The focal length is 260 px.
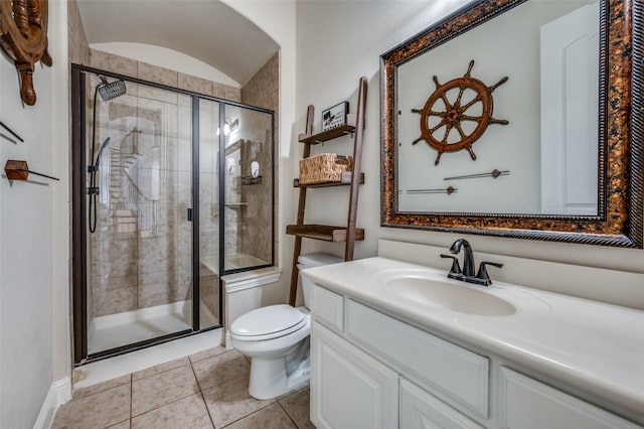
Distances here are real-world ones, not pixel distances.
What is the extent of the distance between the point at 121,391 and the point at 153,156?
175 cm

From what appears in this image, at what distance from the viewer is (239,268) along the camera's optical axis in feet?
7.08

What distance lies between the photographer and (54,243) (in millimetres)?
1377

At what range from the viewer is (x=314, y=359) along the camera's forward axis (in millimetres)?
1138

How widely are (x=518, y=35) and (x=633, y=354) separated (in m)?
1.06

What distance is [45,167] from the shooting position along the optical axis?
1.25 metres

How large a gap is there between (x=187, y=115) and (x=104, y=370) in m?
1.82

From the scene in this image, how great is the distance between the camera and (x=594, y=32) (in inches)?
31.5

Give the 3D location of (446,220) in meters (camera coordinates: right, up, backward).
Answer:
(0.58, -0.03, -1.19)

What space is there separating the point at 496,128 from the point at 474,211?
0.34m

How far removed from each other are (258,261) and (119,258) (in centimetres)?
121

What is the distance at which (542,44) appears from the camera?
0.91 m

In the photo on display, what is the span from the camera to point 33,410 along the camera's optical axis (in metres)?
1.11

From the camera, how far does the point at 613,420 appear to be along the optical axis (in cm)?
44

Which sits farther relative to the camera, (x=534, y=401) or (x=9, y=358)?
(x=9, y=358)

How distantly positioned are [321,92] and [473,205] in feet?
4.56

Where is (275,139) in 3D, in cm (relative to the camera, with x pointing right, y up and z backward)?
(-42, 67, -230)

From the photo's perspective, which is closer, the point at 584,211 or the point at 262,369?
the point at 584,211

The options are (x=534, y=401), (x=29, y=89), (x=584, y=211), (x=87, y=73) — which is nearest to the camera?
(x=534, y=401)

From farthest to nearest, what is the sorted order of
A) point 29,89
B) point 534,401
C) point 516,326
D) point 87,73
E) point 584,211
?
point 87,73 → point 29,89 → point 584,211 → point 516,326 → point 534,401

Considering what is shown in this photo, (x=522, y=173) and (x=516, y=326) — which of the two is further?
(x=522, y=173)

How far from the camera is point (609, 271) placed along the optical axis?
2.52 feet

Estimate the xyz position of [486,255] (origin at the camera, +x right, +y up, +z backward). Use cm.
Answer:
(66, -16, -104)
